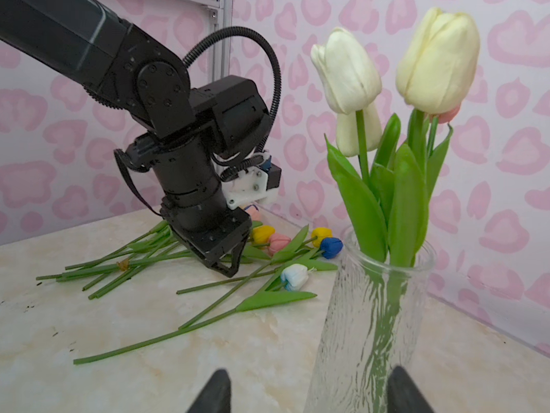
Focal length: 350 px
1. If the short cream tulip @ (346, 139) should be pushed away from the white tulip @ (435, 73), do the fingers go on its right or left side in the camera image? Return JSON.
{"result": "right"}
2. Which is nearer the left edge of the frame, the short cream tulip @ (346, 139) or the white tulip @ (435, 73)? Return JSON.
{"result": "the short cream tulip"}
3. Would the NumPy slice img[:, img.shape[1] // 2:] include the vase? Return JSON.
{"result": "yes"}
4. To keep the vase in the shot while discarding one half, left or right, which half goes? Return JSON.
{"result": "left"}
